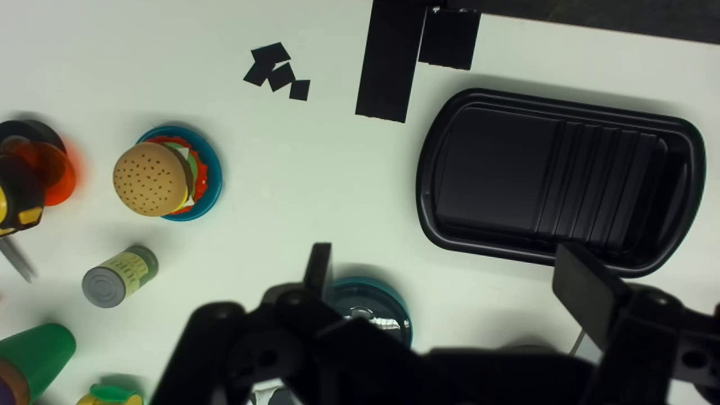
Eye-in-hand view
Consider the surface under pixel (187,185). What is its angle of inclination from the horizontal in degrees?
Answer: 87 deg
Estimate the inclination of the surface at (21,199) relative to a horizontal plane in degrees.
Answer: 87 deg
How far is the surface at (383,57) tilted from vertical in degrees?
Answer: 89 deg
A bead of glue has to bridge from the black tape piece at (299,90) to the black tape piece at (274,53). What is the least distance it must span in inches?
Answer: 0.8 inches
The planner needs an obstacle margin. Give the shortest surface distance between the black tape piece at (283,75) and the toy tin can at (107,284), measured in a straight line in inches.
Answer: 8.6 inches
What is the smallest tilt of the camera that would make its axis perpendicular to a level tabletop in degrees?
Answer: 14 deg
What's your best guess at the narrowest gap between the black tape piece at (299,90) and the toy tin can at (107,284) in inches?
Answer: 8.8 inches
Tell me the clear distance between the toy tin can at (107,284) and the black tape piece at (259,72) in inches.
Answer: 8.2 inches
